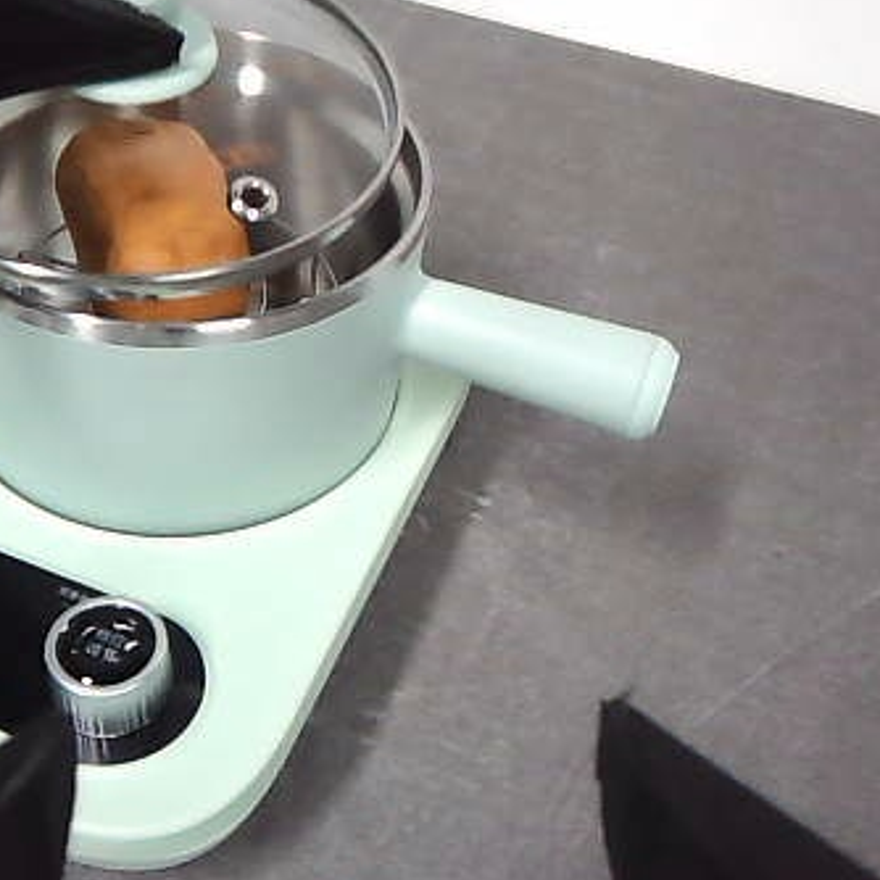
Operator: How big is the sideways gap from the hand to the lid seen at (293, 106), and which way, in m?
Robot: Left: 0.014 m
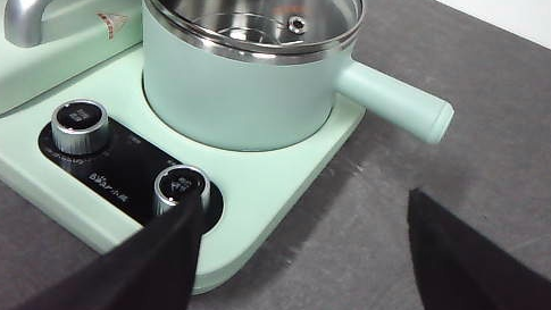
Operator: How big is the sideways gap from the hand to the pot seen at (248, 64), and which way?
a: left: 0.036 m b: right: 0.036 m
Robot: a
